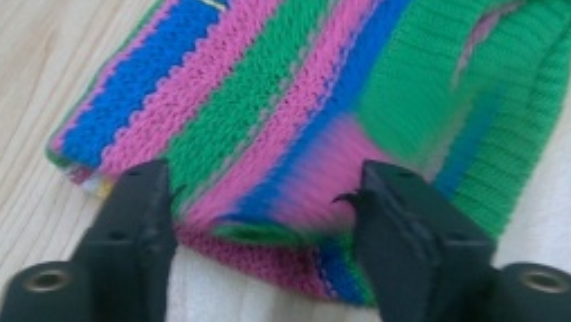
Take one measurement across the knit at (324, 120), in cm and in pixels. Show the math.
Real span ≈ 14.0 cm
Edge pixels: (66, 120), (554, 120)
Apparent span = 554 - 66 = 488 px
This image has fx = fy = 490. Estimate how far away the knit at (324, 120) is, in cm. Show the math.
Depth = focal length · real span / apparent span = 490 · 14.0 / 488 = 14.1 cm
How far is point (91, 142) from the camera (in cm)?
13.9
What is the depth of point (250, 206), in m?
0.129
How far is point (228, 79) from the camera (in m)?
0.146
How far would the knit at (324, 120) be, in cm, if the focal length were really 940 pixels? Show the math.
Depth = focal length · real span / apparent span = 940 · 14.0 / 488 = 27.0 cm
